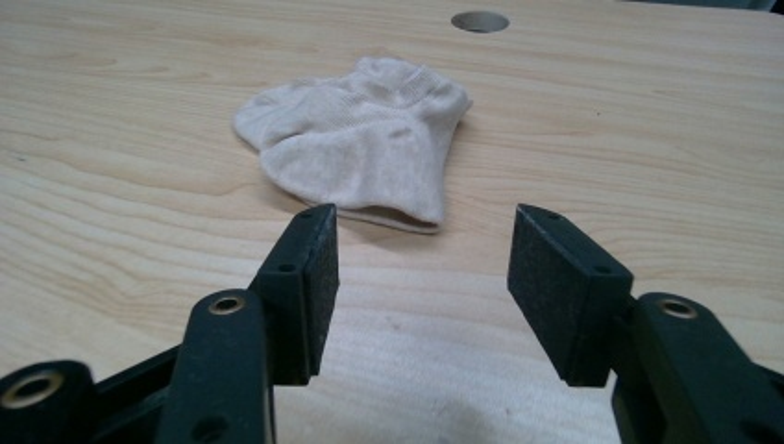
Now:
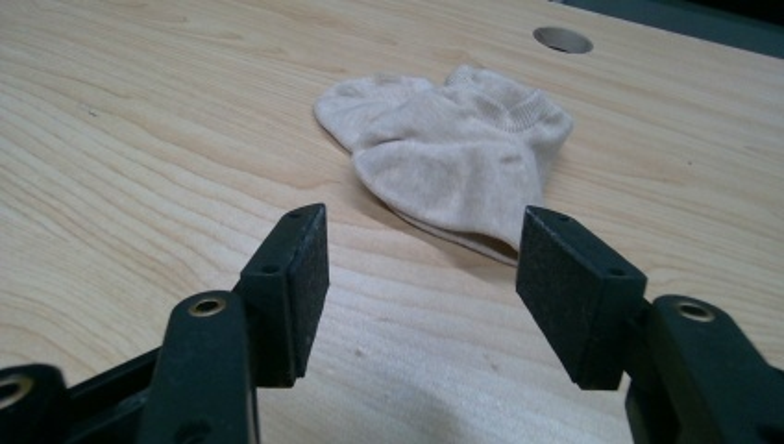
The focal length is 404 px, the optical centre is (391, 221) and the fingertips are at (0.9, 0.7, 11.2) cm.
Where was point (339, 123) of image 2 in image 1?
[253, 130]
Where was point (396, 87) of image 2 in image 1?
[310, 90]
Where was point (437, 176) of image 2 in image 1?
[335, 161]
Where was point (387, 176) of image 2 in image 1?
[290, 169]
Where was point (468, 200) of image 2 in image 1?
[365, 178]
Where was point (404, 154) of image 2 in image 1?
[302, 146]
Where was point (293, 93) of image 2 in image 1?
[215, 111]
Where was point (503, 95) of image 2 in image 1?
[399, 77]
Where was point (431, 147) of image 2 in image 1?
[327, 135]
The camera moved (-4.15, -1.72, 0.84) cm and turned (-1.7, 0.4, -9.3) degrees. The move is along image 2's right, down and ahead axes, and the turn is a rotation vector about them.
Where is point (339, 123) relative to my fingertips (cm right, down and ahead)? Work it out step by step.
Same point in image 1: (253, 130)
Lens distortion: small
With the camera's turn undone = (253, 130) rotated by (1.7, -0.4, 9.3) degrees = (266, 96)
Disparity in x = 266 − 339 = -73 px
Pixels from centre = 266 − 391 = -125 px
Depth = (focal length × move right − pixels from centre × move ahead) ÷ disparity = (404 × (-4.15) − (-125) × 0.84) ÷ (-73) = (-1676.6 − (-105)) ÷ (-73) = -1571.6 ÷ (-73) = 21.5 cm
Right of the camera = (x − centre x) × depth ÷ focal length = (339 − 391) × 21.5 ÷ 404 = -2.8 cm
Down from the camera = (y − centre y) × depth ÷ focal length = (123 − 221) × 21.5 ÷ 404 = -5.2 cm
From the fingertips = (right, down, depth) − fingertips = (-2.8, -5.2, 21.5) − (0.9, 0.7, 11.2) = (-3.7, -5.9, 10.3) cm
Would closing now pinch that exact spot? no
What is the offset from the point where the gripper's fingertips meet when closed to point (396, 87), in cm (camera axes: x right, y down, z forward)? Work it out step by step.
Same point in image 1: (310, 90)
Lens distortion: small
With the camera's turn undone = (310, 90) rotated by (1.7, -0.4, 9.3) degrees = (330, 65)
Disparity in x = 330 − 396 = -66 px
Pixels from centre = 330 − 391 = -61 px
Depth = (focal length × move right − pixels from centre × move ahead) ÷ disparity = (404 × (-4.15) − (-61) × 0.84) ÷ (-66) = (-1676.6 − (-51.24)) ÷ (-66) = -1625.36 ÷ (-66) = 24.6 cm
Right of the camera = (x − centre x) × depth ÷ focal length = (396 − 391) × 24.6 ÷ 404 = 0.3 cm
Down from the camera = (y − centre y) × depth ÷ focal length = (87 − 221) × 24.6 ÷ 404 = -8.2 cm
From the fingertips = (right, down, depth) − fingertips = (0.3, -8.2, 24.6) − (0.9, 0.7, 11.2) = (-0.6, -8.9, 13.4) cm
Would closing now pinch that exact spot? no
